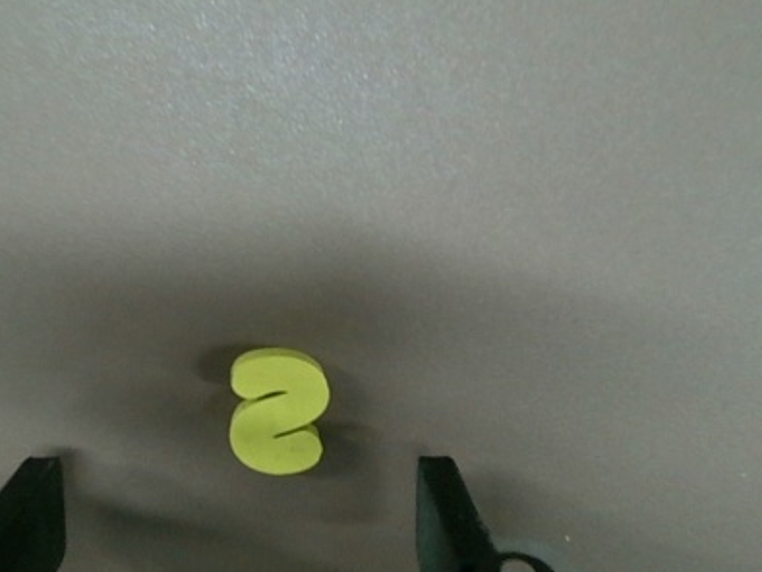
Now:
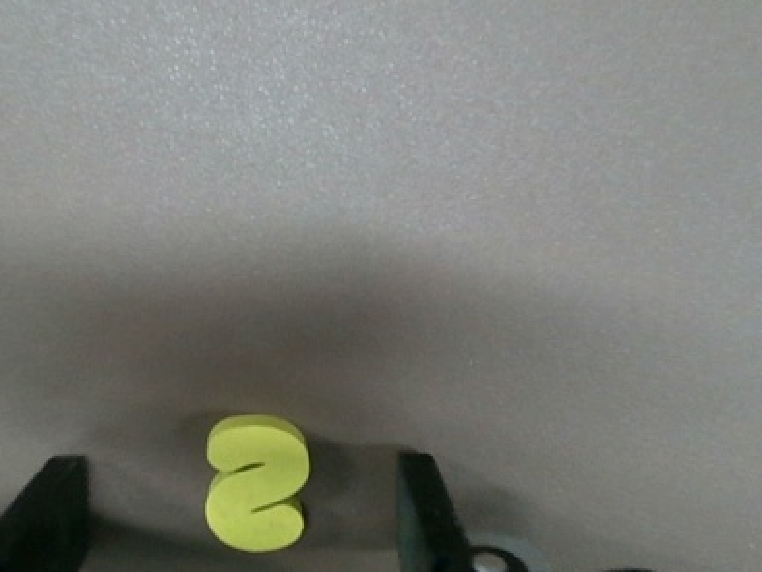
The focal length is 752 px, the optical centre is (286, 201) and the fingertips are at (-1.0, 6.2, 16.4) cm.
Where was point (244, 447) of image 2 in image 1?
[267, 376]
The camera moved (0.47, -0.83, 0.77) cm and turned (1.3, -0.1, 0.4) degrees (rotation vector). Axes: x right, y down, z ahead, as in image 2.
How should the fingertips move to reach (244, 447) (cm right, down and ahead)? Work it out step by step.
Same point in image 1: (267, 376)
Lens distortion: small
With the camera's turn undone = (267, 376) rotated by (-1.3, 0.1, -0.4) degrees = (269, 394)
Shift in y = 394 − 447 = -53 px
Pixels from centre = 394 − 201 = 193 px
Depth = (focal length × move down − pixels from centre × move ahead) / shift = (752 × (-0.83) − 193 × 0.77) / (-53) = (-624.16 − 148.61) / (-53) = -772.77 / (-53) = 14.6 cm
Right of the camera = (x − centre x) × depth / focal length = (244 − 286) × 14.6 / 752 = -0.8 cm
Down from the camera = (y − centre y) × depth / focal length = (447 − 201) × 14.6 / 752 = 4.8 cm
Offset = (right, down, depth) − fingertips = (-0.8, 4.8, 14.6) − (-1.0, 6.2, 16.4) = (0.2, -1.4, -1.8) cm
Between the fingers? maybe
